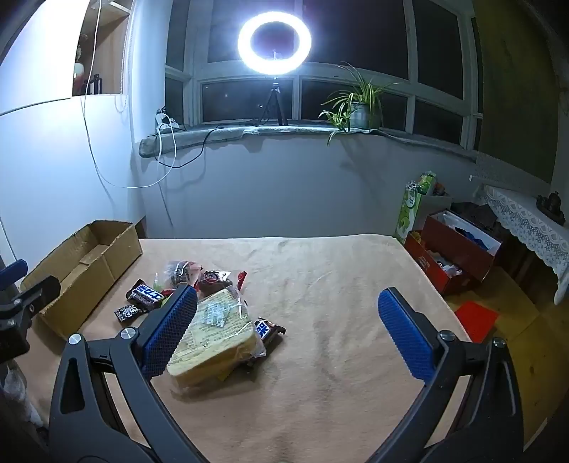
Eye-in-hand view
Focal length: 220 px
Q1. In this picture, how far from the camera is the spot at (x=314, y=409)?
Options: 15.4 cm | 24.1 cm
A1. 15.4 cm

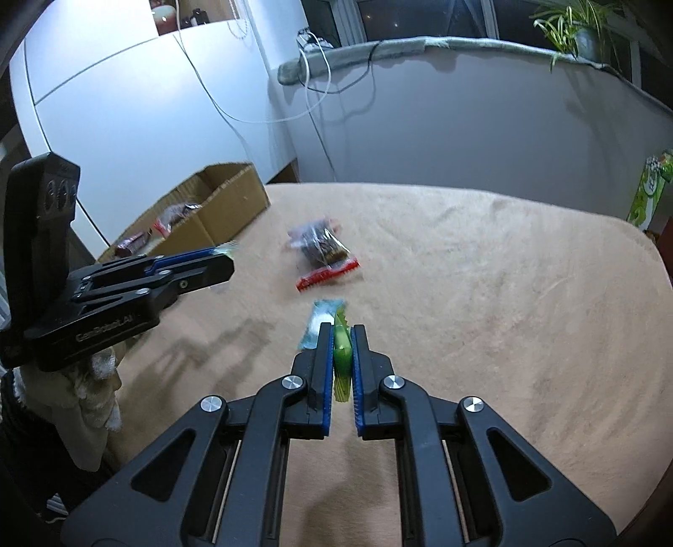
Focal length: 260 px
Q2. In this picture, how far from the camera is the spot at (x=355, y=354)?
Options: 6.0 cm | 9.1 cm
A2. 9.1 cm

